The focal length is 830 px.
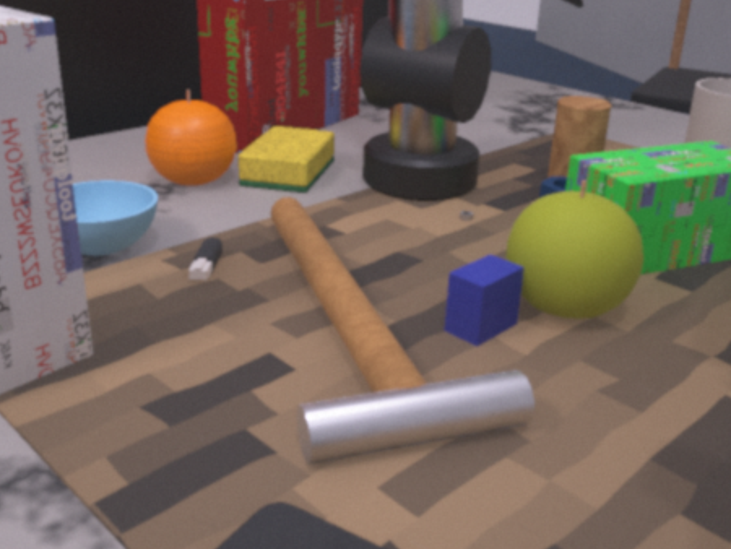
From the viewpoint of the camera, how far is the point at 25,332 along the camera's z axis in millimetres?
419

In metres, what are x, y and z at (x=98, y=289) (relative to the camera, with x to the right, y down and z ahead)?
(-0.170, 0.009, 0.527)

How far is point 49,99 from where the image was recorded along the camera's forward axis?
0.39 m

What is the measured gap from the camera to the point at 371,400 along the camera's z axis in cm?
38.0

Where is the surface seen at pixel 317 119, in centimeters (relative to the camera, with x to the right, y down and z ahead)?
(-5.1, -16.6, 87.8)

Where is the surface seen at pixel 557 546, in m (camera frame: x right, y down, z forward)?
(0.078, 0.110, 0.338)

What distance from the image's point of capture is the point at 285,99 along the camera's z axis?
0.82m

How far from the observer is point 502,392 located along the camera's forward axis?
0.39 meters

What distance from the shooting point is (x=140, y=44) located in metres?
0.91

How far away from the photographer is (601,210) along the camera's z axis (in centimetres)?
48.0

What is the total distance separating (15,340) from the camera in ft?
1.37

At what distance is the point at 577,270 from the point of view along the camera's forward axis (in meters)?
0.47
